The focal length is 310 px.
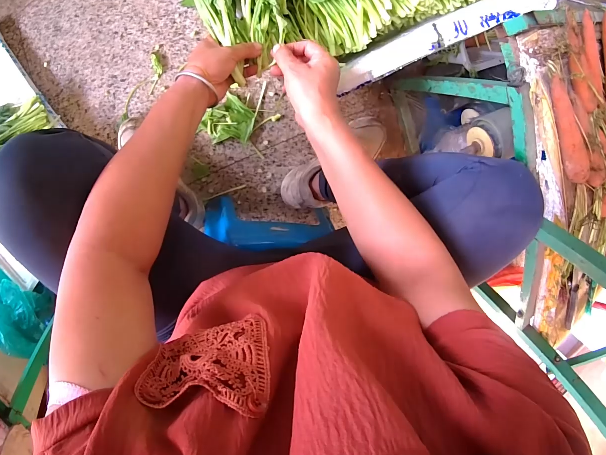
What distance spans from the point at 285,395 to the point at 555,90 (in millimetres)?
443

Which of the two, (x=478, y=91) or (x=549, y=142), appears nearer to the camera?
(x=549, y=142)

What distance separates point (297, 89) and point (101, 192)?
226 mm

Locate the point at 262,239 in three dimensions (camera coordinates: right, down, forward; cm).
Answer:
(-6.9, 2.0, 51.5)

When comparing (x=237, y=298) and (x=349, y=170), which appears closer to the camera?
(x=237, y=298)

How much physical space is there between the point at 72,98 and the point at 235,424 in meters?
0.679

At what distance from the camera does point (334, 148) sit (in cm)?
31.1

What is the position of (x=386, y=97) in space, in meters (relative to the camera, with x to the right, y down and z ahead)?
(0.192, -0.295, 0.643)

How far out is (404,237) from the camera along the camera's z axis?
29.2cm

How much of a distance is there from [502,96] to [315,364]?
38.9 cm

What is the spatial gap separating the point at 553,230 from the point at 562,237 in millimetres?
22

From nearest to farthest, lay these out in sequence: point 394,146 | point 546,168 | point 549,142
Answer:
1. point 549,142
2. point 546,168
3. point 394,146

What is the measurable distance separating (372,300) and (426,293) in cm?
6.6

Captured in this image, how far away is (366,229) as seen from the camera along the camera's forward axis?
31.8 centimetres

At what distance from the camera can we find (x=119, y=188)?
0.703 ft

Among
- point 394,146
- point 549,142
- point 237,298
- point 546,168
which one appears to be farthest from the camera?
point 394,146

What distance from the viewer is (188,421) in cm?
12.7

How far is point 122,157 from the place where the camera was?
0.230 metres

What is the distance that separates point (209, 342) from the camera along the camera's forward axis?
0.643 feet

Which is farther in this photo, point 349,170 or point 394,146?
point 394,146

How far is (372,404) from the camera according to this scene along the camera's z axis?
0.136 metres

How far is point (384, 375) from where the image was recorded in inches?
7.29

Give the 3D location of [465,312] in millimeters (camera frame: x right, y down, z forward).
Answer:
(131, 70, 217)
